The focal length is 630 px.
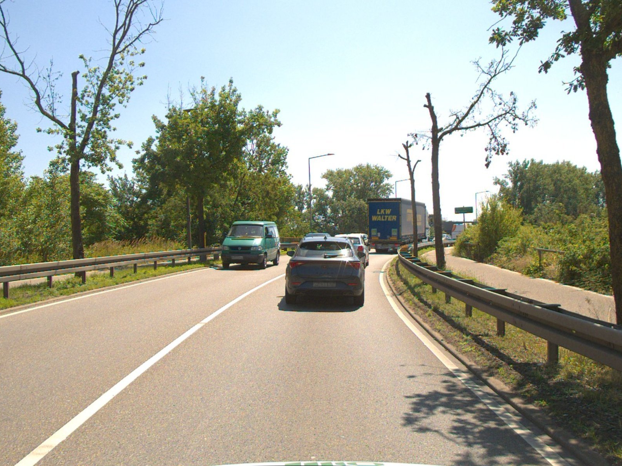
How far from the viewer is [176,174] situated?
30.8 m

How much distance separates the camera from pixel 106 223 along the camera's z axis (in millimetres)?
37835

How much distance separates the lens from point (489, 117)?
1717 cm

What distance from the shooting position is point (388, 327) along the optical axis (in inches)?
419

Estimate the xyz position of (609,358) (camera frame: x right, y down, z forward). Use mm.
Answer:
(2393, 959, 5082)

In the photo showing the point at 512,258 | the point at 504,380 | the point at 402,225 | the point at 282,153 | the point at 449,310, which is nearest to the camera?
the point at 504,380

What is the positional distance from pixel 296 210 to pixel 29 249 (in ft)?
118

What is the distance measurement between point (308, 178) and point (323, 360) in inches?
2129

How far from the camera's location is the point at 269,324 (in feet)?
34.7

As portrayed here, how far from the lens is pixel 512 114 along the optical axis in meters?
17.1

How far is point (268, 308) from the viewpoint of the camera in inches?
511

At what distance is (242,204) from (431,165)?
3257 centimetres

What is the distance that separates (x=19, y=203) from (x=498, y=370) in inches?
958

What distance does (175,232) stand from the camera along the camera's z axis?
139 feet

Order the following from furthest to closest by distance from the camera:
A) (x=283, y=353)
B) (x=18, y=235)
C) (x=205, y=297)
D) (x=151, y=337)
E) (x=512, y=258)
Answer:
(x=18, y=235), (x=512, y=258), (x=205, y=297), (x=151, y=337), (x=283, y=353)

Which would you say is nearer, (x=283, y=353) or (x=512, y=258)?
(x=283, y=353)

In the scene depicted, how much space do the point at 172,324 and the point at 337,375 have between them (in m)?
4.42

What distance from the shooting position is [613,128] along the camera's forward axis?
678cm

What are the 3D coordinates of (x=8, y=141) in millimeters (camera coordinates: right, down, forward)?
(-10647, -3047, 21888)

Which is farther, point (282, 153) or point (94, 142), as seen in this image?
point (282, 153)

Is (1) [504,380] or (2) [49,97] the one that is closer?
(1) [504,380]

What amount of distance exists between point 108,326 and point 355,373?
15.8 feet

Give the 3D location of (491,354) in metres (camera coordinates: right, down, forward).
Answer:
(2.15, 1.38, 7.51)
